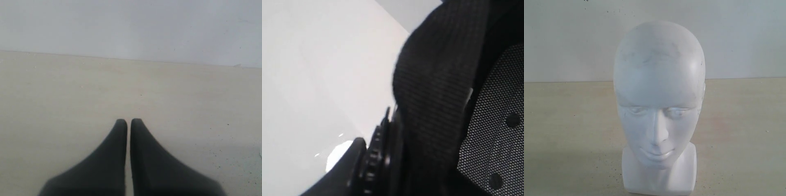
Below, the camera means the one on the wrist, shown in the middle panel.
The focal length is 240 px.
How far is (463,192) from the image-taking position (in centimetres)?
7.1

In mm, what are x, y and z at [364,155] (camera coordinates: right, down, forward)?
(-12, 23, 99)

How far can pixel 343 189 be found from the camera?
7.4cm

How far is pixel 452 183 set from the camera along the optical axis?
0.076 meters

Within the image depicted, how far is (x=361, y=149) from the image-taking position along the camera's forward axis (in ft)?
0.333

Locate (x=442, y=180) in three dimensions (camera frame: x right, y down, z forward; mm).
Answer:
(16, 26, 78)

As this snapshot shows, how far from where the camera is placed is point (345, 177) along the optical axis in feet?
0.266

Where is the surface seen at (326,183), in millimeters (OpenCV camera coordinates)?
(-21, 27, 78)

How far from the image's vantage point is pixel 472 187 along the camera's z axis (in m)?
0.075

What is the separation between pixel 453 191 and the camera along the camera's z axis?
0.236 ft

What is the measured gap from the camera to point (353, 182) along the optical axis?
3.16 inches

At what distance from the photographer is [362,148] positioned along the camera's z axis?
0.103 m
